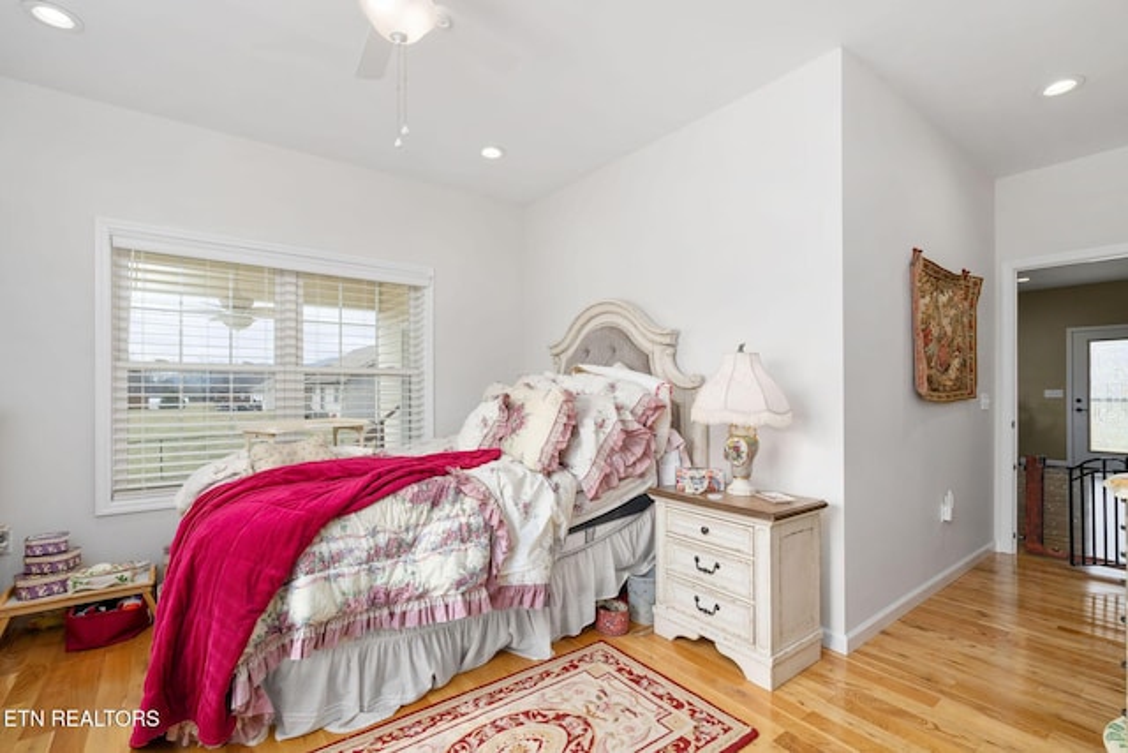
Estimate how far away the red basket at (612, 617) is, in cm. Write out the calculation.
Endpoints: (612, 599), (612, 636)
Actual span ≈ 17.9 cm
Apparent span = 636 − 599 = 37 px
Focal length ≈ 540 px
Depth = focal length × actual span ÷ apparent span = 540 × 17.9 ÷ 37 = 261.2 cm
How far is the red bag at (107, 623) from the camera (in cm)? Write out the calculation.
Endpoints: (64, 632), (150, 614)
Actual span ≈ 40.4 cm
Apparent span = √((150 − 64)² + (632 − 614)²) = 88 px
Depth = focal length × actual span ÷ apparent span = 540 × 40.4 ÷ 88 = 247.9 cm
